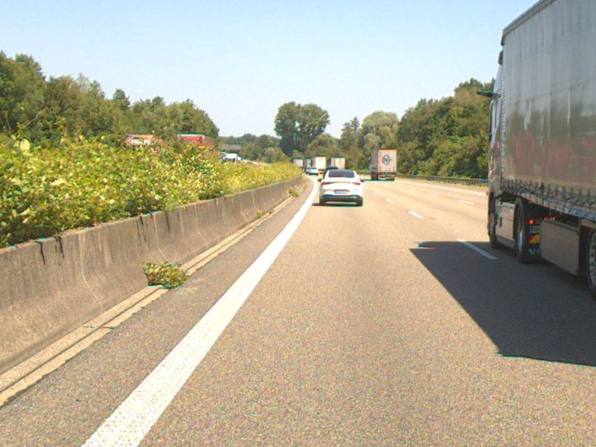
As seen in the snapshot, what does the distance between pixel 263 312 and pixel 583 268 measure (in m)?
4.71

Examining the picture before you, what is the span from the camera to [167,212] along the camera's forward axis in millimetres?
18674

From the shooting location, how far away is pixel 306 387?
27.7 feet

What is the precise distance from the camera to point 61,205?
11399 mm

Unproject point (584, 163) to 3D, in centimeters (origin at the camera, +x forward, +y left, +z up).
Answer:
(1475, -357, 70)

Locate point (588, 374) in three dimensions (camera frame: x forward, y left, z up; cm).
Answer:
(906, -221, -109)

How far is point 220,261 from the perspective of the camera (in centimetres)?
1948

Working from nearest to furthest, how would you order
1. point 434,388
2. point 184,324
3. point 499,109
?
point 434,388 < point 184,324 < point 499,109

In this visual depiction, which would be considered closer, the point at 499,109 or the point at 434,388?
the point at 434,388

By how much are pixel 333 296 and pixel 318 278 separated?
2266 millimetres

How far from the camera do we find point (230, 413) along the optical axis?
743 centimetres

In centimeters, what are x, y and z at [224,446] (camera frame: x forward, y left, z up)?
(662, 40, -115)

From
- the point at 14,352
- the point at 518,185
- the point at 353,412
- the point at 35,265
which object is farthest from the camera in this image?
the point at 518,185

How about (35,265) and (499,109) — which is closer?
(35,265)

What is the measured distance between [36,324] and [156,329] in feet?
4.49

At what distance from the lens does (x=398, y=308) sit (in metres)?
13.1

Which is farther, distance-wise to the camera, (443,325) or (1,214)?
(443,325)

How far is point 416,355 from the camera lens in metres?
9.90

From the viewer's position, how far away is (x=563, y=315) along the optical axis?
1251 centimetres

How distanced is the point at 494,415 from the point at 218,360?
113 inches

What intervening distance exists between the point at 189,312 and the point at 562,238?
25.2 feet

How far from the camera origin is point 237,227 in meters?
28.8

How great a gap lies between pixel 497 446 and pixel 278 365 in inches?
117
